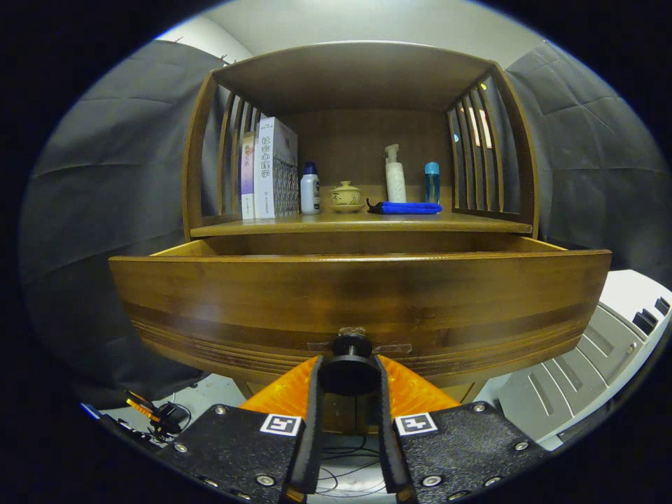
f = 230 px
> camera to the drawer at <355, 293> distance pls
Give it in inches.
5.9 inches
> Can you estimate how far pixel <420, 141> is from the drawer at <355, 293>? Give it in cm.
58.5 centimeters
